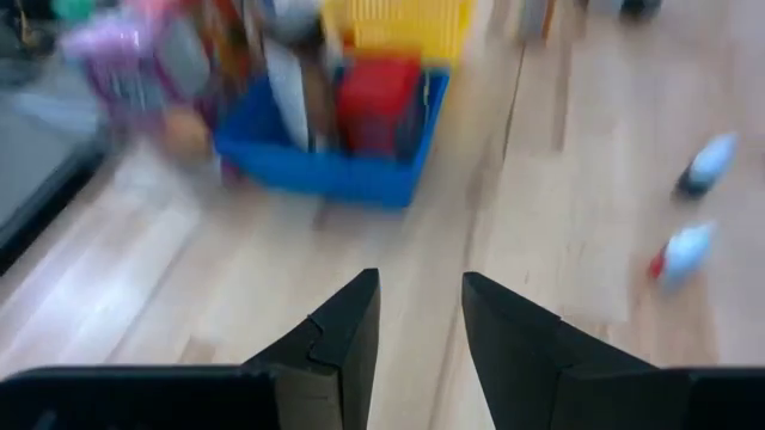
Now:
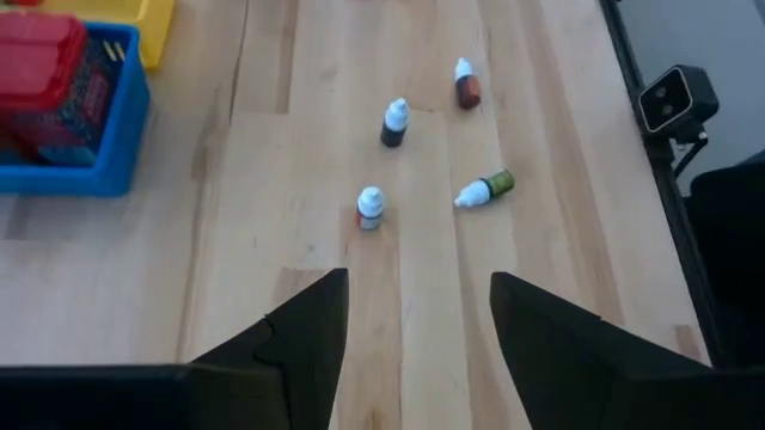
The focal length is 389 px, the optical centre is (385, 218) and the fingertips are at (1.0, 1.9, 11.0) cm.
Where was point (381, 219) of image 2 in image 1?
[690, 271]
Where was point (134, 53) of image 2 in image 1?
[446, 90]
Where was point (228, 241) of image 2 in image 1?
[500, 268]
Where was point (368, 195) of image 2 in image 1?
[690, 237]
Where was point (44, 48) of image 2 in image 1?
[393, 79]
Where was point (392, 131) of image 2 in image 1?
[696, 181]
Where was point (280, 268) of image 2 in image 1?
[560, 305]
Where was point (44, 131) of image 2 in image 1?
[374, 139]
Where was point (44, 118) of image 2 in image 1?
[383, 126]
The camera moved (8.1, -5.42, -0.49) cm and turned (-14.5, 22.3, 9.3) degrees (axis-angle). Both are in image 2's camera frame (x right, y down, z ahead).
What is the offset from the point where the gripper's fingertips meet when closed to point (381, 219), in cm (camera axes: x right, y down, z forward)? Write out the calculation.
Match in image 1: (690, 271)
Lens distortion: small
Without the rotation = (690, 271) rotated by (14.5, -22.3, -9.3) degrees = (493, 140)
Disparity in x = 493 − 381 = 112 px
Pixels from centre = 493 − 385 = 108 px
Depth = (focal length × move right − pixels from centre × move ahead) ÷ disparity = (389 × 8.1 − 108 × (-0.49)) ÷ 112 = (3150.9 − (-52.92)) ÷ 112 = 3203.82 ÷ 112 = 28.6 cm
Right of the camera = (x − centre x) × depth ÷ focal length = (381 − 385) × 28.6 ÷ 389 = -0.3 cm
Down from the camera = (y − centre y) × depth ÷ focal length = (219 − 218) × 28.6 ÷ 389 = 0.1 cm
From the fingertips = (right, down, depth) − fingertips = (-0.3, 0.1, 28.6) − (1.0, 1.9, 11.0) = (-1.3, -1.8, 17.6) cm
Is that point where the fingertips would close? no
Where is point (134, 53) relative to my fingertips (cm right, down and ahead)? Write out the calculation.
Match in image 1: (446, 90)
Lens distortion: small
Without the rotation = (446, 90) rotated by (14.5, -22.3, -9.3) degrees = (256, -35)
Disparity in x = 256 − 134 = 122 px
Pixels from centre = 256 − 385 = -129 px
Depth = (focal length × move right − pixels from centre × move ahead) ÷ disparity = (389 × 8.1 − (-129) × (-0.49)) ÷ 122 = (3150.9 − 63.21) ÷ 122 = 3087.69 ÷ 122 = 25.3 cm
Right of the camera ≈ -16.6 cm
Down from the camera ≈ -10.9 cm
From the fingertips = (right, down, depth) − fingertips = (-16.6, -10.9, 25.3) − (1.0, 1.9, 11.0) = (-17.6, -12.8, 14.3) cm
Is that point where the fingertips would close? no
